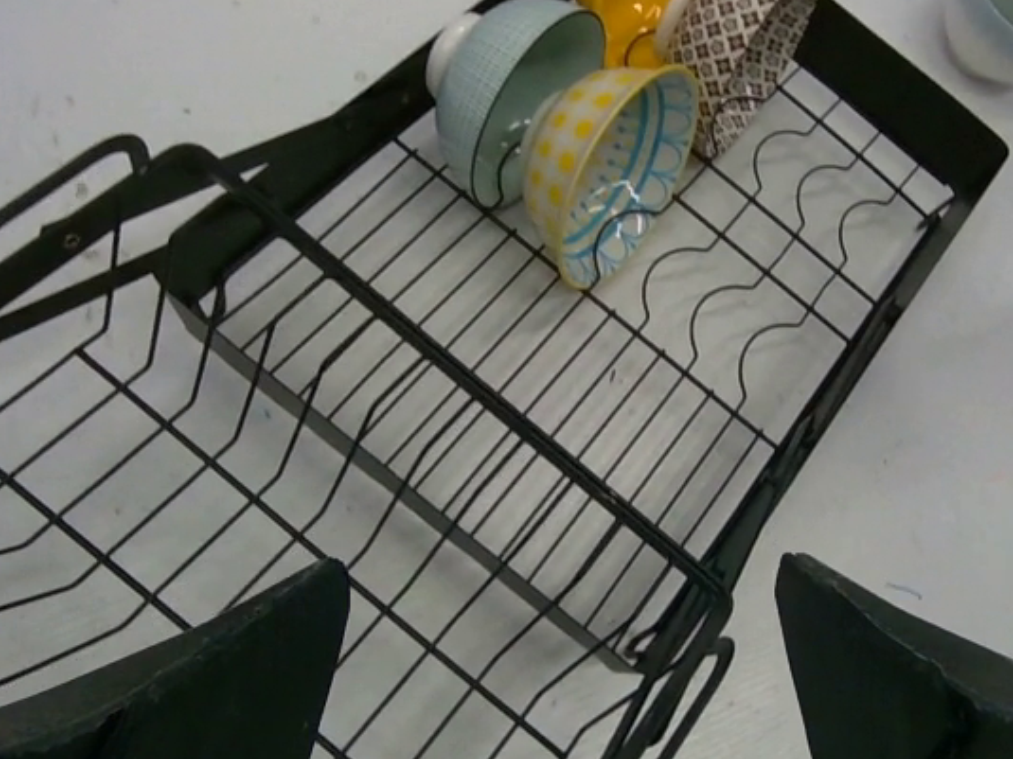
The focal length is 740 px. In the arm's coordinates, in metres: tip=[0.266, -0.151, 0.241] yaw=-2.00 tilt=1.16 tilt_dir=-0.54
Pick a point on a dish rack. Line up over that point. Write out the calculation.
Dish rack: pixel (568, 655)
Going straight down, the gripper lands at: (469, 626)
Offset right in the picture: about 0.049 m
Offset up in the picture: about -0.014 m
Picture right, in the arm's axes = (cos(yaw), sin(yaw)) = (cos(-2.00), sin(-2.00)) = (-0.416, -0.909)
Picture up, in the arm's axes = (-sin(yaw), cos(yaw)) = (0.909, -0.416)
Move = offset right * picture right + offset up * picture up = 0.049 * (-0.416, -0.909) + (-0.014) * (0.909, -0.416) = (-0.033, -0.039) m
Goal = tip + move = (0.266, -0.151) + (-0.033, -0.039) = (0.233, -0.190) m
Length of the move = sqrt((-0.033)^2 + (-0.039)^2) = 0.051 m
Lined up before the move (within 0.02 m)? 0.051 >= 0.02, so no
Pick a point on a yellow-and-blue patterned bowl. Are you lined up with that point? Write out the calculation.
Yellow-and-blue patterned bowl: pixel (582, 129)
Going straight down, the gripper lands at: (469, 626)
Offset right in the picture: about 0.030 m
Offset up in the picture: about 0.212 m
Picture right, in the arm's axes = (cos(yaw), sin(yaw)) = (cos(-2.00), sin(-2.00)) = (-0.416, -0.909)
Picture up, in the arm's axes = (-sin(yaw), cos(yaw)) = (0.909, -0.416)
Move = offset right * picture right + offset up * picture up = 0.030 * (-0.416, -0.909) + 0.212 * (0.909, -0.416) = (0.180, -0.115) m
Goal = tip + move = (0.266, -0.151) + (0.180, -0.115) = (0.446, -0.266) m
Length of the move = sqrt(0.180^2 + (-0.115)^2) = 0.214 m
Lined up (within 0.02 m)? 0.214 >= 0.02, so no
